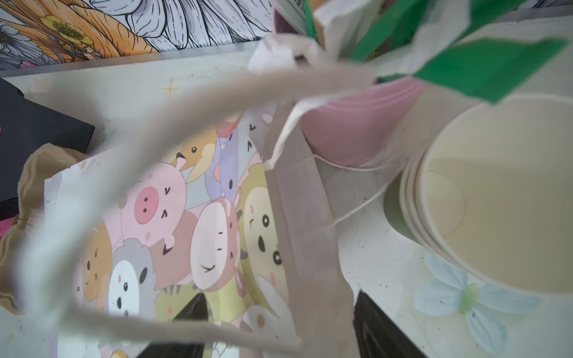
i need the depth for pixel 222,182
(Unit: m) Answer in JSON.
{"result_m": 0.137}
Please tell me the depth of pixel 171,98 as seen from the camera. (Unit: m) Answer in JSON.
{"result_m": 0.330}
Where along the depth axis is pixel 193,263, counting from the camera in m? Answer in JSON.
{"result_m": 0.126}
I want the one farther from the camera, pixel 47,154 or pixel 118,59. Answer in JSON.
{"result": "pixel 118,59"}
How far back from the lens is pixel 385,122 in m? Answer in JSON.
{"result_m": 0.142}
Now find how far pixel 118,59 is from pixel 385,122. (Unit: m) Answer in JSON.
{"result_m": 0.501}
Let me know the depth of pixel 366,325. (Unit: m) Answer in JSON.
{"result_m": 0.074}
